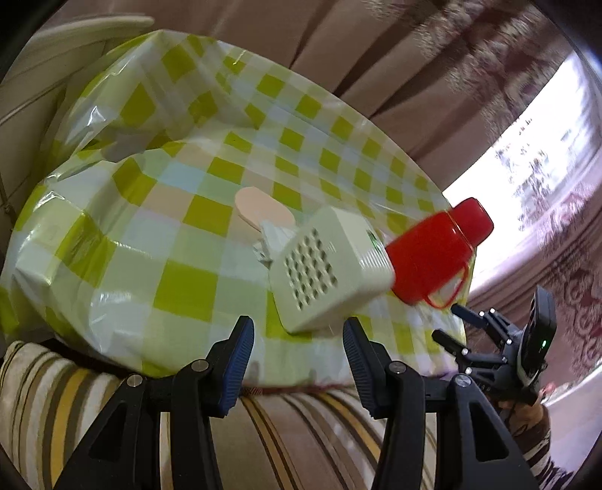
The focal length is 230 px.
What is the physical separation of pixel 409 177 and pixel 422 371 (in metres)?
0.588

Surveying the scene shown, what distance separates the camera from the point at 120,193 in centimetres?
19.8

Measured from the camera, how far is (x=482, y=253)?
108.1 cm

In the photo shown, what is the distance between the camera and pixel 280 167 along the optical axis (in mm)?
441

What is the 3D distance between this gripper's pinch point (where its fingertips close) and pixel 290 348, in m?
0.112

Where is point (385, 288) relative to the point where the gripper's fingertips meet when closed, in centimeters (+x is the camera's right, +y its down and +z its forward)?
(7.5, -1.0, 5.7)

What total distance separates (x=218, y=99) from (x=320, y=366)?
1.486 ft

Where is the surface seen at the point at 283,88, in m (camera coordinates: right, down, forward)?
(-0.035, -0.420, 0.461)

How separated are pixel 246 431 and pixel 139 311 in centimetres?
13.1

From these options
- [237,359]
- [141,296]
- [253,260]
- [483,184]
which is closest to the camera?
[237,359]

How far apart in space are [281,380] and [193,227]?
18.9 cm

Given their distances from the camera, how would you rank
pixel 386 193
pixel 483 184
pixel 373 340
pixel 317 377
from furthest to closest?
pixel 483 184
pixel 386 193
pixel 373 340
pixel 317 377

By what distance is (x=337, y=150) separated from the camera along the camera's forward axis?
1.866ft

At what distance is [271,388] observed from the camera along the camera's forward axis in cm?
20.2

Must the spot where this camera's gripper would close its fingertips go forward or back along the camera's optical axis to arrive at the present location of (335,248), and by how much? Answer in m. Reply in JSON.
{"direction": "forward", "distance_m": 0.056}

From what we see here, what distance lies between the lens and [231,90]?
387 mm

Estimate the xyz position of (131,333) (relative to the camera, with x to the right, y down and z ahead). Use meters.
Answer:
(-0.138, 0.061, 0.150)

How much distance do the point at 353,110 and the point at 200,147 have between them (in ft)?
1.432

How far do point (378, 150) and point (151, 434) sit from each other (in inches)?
28.94

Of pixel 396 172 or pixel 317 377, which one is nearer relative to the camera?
pixel 317 377

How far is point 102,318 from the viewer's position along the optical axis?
0.139 metres

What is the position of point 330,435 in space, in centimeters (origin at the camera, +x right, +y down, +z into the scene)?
(2.8, 14.9, 15.5)

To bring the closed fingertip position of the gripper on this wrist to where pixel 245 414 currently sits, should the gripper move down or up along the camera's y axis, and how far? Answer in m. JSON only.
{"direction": "down", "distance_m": 0.092}

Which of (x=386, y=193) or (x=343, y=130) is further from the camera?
(x=386, y=193)

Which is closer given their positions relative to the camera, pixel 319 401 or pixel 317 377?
pixel 319 401

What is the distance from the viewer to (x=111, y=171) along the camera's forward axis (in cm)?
18.1

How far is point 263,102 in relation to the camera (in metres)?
0.458
